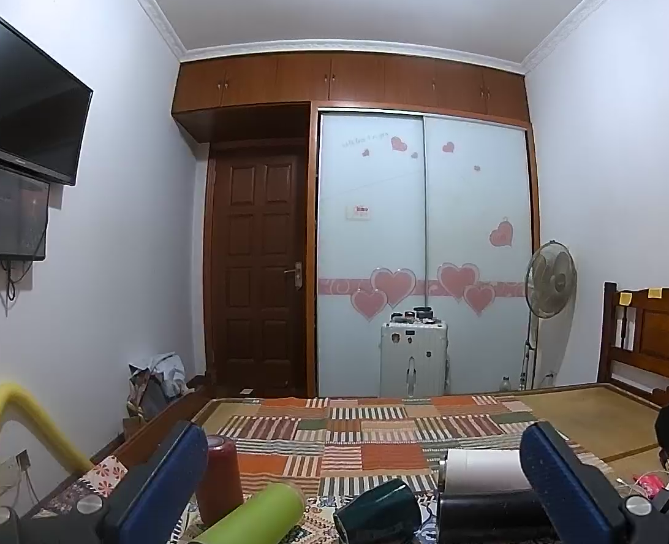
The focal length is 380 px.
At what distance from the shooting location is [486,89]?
2334 mm

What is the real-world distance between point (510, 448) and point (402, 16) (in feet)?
7.796

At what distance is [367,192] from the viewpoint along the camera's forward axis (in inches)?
92.90

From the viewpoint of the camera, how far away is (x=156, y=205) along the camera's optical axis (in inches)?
87.65

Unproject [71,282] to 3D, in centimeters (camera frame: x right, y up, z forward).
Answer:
(-114.2, -0.8, 134.5)

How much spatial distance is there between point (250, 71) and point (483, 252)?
201.6cm

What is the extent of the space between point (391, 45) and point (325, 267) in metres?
1.638

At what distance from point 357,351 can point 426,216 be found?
3.151 ft

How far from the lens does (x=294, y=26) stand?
2.110 meters

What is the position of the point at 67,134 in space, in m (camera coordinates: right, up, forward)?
(-1.054, 0.572, 1.138)

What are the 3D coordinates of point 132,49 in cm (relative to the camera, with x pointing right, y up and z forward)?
(-114.2, 127.4, 161.6)

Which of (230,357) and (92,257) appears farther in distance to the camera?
(230,357)

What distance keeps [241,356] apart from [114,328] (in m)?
1.320

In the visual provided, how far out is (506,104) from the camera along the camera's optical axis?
233.2cm

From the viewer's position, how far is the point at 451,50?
2.293 metres

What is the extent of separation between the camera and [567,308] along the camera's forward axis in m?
1.935

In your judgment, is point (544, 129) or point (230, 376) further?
point (230, 376)

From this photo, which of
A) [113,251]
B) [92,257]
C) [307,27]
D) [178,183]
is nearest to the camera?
[92,257]

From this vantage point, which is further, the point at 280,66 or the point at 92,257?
the point at 280,66

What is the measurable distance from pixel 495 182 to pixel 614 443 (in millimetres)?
1886

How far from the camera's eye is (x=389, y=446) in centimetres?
102.1

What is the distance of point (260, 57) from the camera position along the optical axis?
233.6 cm

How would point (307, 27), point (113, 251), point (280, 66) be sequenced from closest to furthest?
point (113, 251) → point (307, 27) → point (280, 66)
